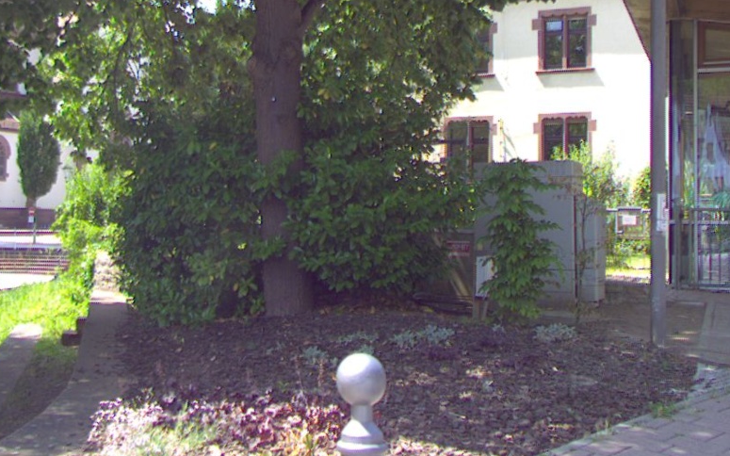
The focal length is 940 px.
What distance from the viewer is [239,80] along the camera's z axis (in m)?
11.3

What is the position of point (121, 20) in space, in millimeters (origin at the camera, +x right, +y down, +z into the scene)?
(-3589, -2949, 13335)

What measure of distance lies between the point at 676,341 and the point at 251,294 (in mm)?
4230

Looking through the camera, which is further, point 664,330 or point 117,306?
point 117,306

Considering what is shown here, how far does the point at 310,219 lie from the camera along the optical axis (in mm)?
10561

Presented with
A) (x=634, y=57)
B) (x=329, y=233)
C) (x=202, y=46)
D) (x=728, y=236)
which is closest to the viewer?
(x=329, y=233)

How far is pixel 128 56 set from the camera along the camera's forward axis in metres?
14.4

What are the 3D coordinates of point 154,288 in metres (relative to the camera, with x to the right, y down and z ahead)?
(-2.35, 0.66, 10.24)

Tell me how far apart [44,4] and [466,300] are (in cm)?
689

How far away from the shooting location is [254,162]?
9746mm

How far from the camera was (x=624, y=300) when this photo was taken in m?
11.8

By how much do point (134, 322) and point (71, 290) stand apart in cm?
717

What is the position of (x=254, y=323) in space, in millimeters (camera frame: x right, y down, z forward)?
(-1092, 894, 9092)

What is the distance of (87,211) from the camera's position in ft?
60.6

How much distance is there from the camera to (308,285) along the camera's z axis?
9897mm

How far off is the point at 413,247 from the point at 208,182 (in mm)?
2507

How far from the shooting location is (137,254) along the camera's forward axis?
11.2m

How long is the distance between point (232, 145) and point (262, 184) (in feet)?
2.27

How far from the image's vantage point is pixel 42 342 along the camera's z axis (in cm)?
1361

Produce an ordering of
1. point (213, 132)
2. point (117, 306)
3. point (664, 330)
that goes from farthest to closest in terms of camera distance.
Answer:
point (117, 306) → point (213, 132) → point (664, 330)

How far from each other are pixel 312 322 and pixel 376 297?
1.90 m

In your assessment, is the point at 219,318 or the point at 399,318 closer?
the point at 399,318

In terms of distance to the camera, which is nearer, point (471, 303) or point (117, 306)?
point (471, 303)
